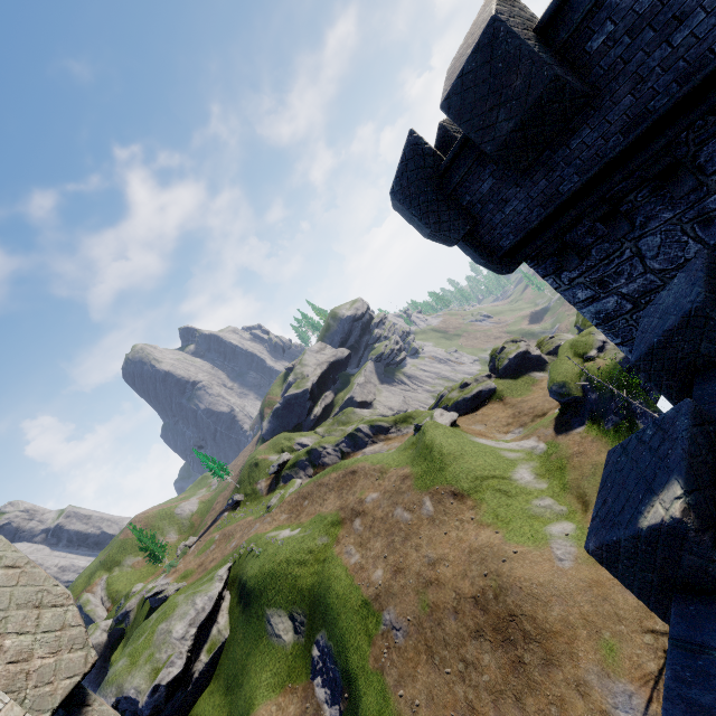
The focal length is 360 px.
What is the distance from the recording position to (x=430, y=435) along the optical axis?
3409 cm

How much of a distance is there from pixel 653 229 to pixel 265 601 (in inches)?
1462

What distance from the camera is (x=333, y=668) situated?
23.8 metres

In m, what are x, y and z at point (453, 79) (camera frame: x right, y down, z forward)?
(1.54, -4.47, 5.75)

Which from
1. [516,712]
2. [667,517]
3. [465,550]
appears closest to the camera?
[667,517]

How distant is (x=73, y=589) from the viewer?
63.4 meters

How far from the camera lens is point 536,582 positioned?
58.7 feet

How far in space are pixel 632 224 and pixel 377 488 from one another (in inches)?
1261

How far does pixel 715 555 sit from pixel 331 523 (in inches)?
1413

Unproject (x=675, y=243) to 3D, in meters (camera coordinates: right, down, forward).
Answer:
(5.55, -2.01, 6.26)

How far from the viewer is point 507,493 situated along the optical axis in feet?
83.3

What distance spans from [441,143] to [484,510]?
23.1 m

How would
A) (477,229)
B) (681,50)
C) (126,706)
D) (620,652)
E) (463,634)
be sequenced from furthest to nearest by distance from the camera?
1. (126,706)
2. (463,634)
3. (620,652)
4. (477,229)
5. (681,50)

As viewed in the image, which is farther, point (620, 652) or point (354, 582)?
point (354, 582)

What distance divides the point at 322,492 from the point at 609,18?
140ft

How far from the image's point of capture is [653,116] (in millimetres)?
5023

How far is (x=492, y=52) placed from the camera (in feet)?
17.0

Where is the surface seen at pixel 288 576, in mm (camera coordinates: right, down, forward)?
(-6250, 19550, 32000)

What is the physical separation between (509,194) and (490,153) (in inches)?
40.6

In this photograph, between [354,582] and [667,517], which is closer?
[667,517]

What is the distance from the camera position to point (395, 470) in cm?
3488

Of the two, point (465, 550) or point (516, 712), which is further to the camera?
point (465, 550)

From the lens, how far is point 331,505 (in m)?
37.7
